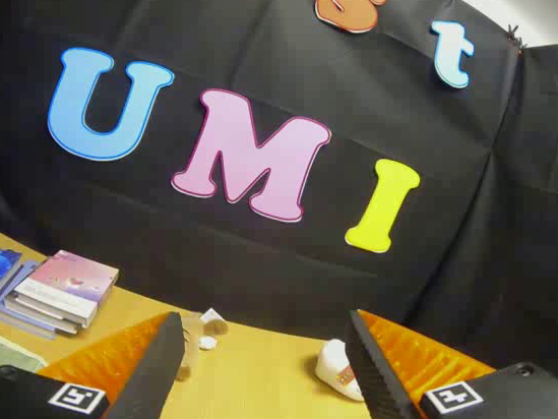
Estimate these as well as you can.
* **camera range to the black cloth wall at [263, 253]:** 925mm
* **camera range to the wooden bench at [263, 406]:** 527mm
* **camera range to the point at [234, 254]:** 915mm
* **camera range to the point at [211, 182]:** 866mm
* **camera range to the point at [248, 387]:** 579mm
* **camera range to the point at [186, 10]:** 752mm
